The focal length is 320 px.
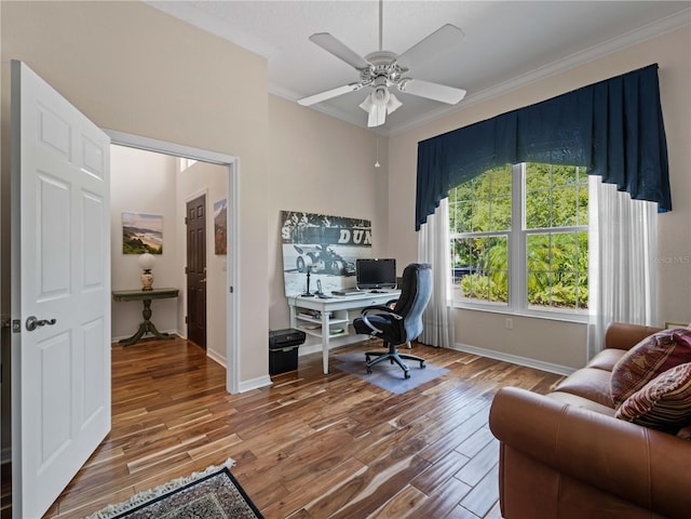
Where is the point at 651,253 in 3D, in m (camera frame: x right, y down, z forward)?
(2.55, -0.05, 2.65)

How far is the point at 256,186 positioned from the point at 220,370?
1959 mm

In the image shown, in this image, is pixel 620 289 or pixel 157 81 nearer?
pixel 157 81

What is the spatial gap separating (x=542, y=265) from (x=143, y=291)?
5.16m

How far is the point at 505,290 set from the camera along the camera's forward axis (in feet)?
12.1

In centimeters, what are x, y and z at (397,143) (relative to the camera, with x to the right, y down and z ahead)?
(78, -173, 474)

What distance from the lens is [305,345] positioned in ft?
12.8

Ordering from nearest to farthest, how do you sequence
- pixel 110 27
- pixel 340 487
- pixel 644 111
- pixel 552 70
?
1. pixel 340 487
2. pixel 110 27
3. pixel 644 111
4. pixel 552 70

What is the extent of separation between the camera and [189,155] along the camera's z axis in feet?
8.39

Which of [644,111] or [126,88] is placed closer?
[126,88]

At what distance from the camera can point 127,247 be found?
4.69 metres

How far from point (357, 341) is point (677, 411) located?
11.8ft

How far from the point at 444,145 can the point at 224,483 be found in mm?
4036

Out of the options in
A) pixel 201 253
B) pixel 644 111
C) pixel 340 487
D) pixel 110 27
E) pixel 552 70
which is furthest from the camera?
pixel 201 253

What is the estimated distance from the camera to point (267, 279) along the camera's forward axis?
3.04 meters

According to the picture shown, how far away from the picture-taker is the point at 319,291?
388 cm

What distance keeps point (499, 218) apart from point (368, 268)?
1662mm

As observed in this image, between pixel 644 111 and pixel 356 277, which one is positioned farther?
pixel 356 277

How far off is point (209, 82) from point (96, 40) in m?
0.74

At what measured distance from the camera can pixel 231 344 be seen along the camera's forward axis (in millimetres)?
2807

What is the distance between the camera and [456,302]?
4.10 metres

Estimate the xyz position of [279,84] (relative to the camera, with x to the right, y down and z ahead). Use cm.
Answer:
(-74, -195, 356)

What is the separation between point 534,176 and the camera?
3.45 metres
